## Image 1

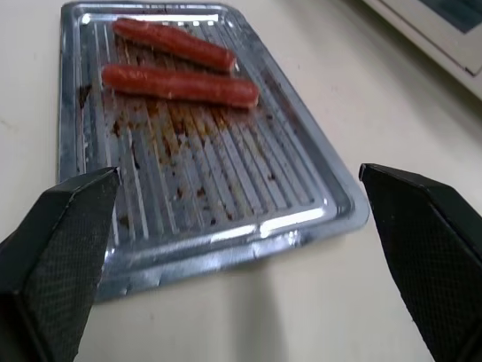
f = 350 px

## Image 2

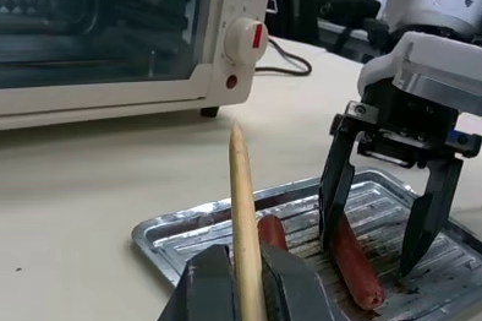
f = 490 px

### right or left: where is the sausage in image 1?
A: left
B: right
A

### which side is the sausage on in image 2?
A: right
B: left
A

